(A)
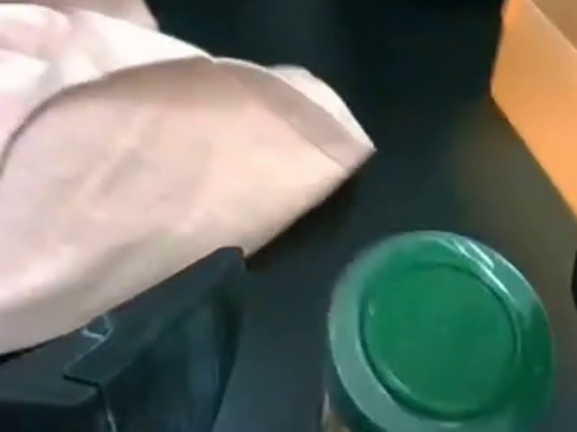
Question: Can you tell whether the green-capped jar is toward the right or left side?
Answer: Right.

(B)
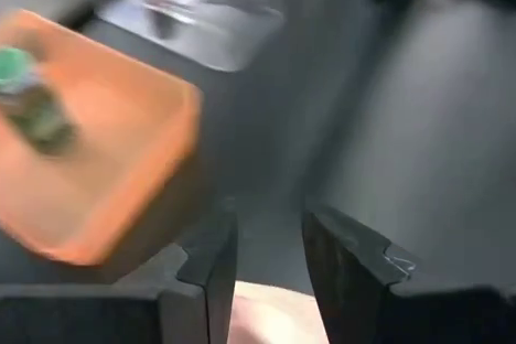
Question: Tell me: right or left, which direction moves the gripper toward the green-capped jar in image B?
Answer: Left.

